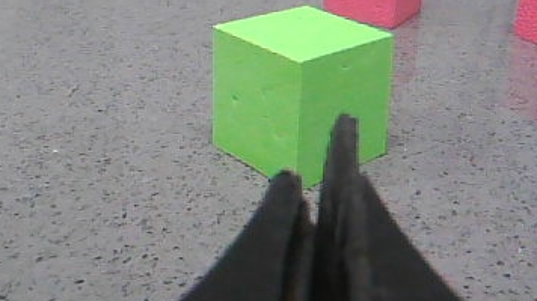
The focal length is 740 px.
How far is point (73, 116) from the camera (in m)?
0.383
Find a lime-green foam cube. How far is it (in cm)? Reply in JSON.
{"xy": [291, 68], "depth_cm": 30.5}
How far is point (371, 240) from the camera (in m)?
0.094
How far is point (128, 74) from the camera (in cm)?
44.0
